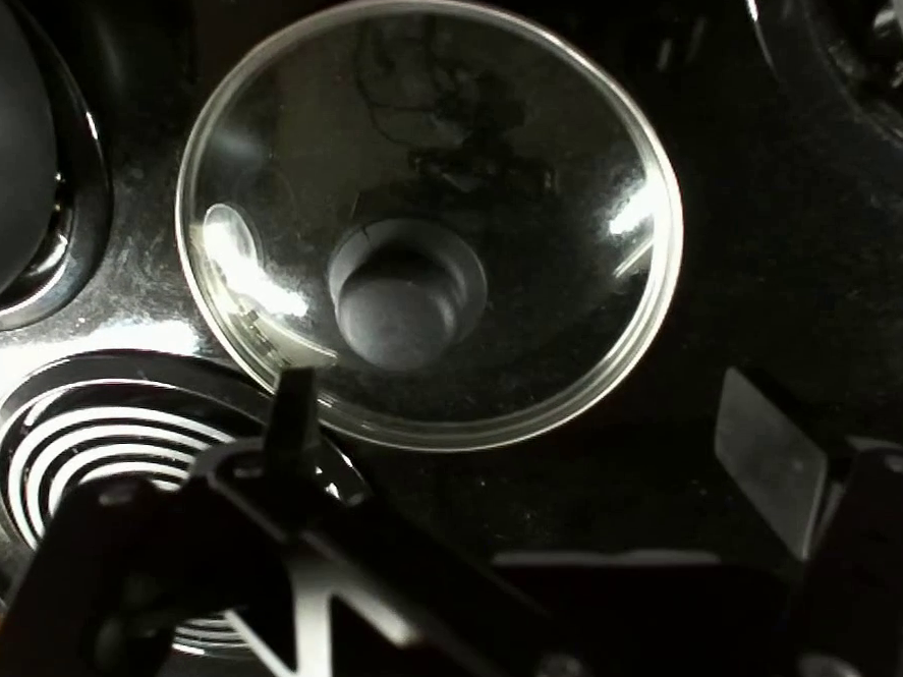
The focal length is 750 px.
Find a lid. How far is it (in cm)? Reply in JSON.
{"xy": [463, 287], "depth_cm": 25.5}
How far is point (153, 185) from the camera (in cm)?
31.2
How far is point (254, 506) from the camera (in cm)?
10.6
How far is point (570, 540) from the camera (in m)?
0.38
